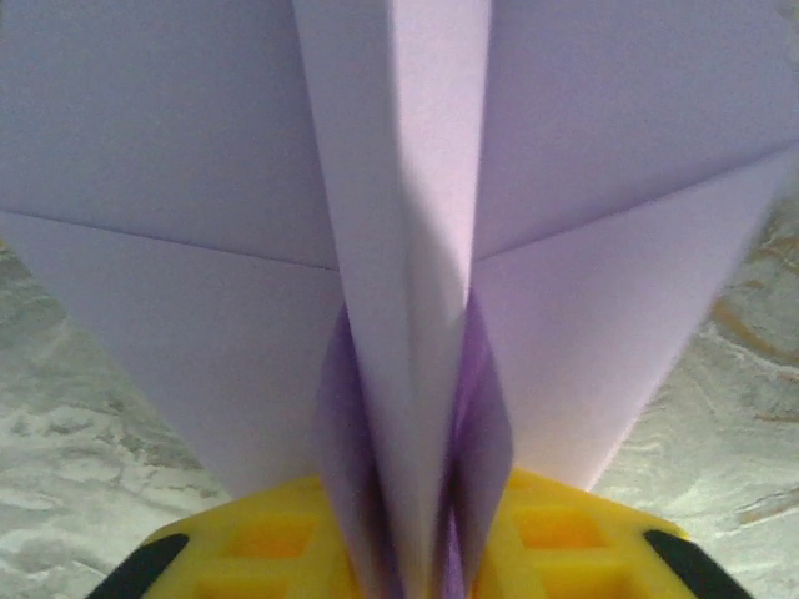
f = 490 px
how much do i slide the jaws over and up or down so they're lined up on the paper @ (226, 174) Left: 3.1 centimeters, up: 5.6 centimeters
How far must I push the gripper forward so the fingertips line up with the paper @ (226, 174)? About 1.4 centimeters
